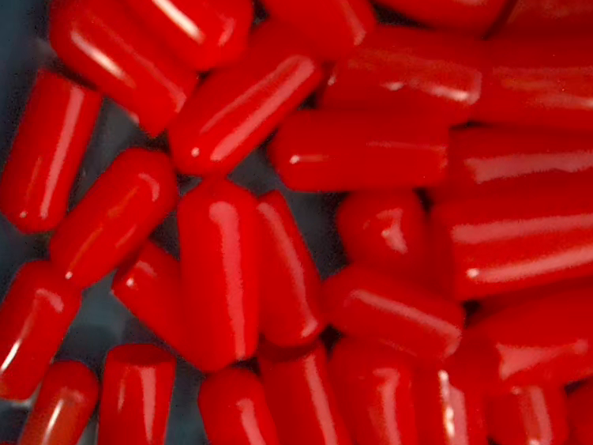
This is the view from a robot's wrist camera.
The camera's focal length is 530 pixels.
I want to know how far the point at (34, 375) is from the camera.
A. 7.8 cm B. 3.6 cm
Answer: A. 7.8 cm
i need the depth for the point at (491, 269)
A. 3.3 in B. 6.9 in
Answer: A. 3.3 in
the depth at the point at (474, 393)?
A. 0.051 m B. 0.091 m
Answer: B. 0.091 m
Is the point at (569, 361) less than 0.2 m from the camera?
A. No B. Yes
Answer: B. Yes
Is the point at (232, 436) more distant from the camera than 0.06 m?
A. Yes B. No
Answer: A. Yes
